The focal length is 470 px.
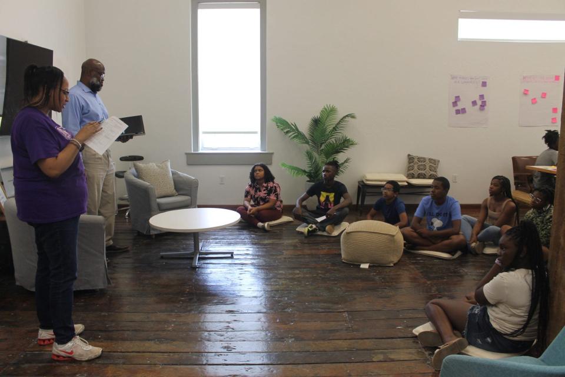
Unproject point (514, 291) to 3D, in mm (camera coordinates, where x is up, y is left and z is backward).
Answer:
(-519, -1170, -2373)

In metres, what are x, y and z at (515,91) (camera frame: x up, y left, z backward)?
(1.40, -3.34, -6.73)

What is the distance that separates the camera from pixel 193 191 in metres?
5.64

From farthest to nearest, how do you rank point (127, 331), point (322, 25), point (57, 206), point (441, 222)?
point (322, 25), point (441, 222), point (127, 331), point (57, 206)

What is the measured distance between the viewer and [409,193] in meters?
6.69

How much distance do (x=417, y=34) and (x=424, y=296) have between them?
14.1 feet

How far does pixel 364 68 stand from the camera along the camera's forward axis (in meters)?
6.62

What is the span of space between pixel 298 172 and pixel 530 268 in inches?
164

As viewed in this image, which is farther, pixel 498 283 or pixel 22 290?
pixel 22 290

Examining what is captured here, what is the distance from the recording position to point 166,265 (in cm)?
428

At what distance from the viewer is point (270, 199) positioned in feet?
18.9

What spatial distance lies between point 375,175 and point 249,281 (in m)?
3.25

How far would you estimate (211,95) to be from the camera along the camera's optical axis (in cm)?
677

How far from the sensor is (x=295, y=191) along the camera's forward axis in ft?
22.4

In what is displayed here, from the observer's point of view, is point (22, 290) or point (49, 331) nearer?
point (49, 331)

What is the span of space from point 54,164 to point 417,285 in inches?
111

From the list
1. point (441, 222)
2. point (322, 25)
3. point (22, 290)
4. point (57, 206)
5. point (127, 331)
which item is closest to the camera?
point (57, 206)

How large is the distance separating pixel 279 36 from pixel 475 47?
9.02 feet

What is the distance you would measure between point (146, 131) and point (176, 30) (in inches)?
57.4

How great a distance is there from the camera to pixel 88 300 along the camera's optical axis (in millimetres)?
3436

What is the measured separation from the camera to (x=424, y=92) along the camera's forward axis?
669 cm

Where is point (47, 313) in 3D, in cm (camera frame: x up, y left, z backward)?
(-71, 134, -269)

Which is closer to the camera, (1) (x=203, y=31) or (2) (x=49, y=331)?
(2) (x=49, y=331)
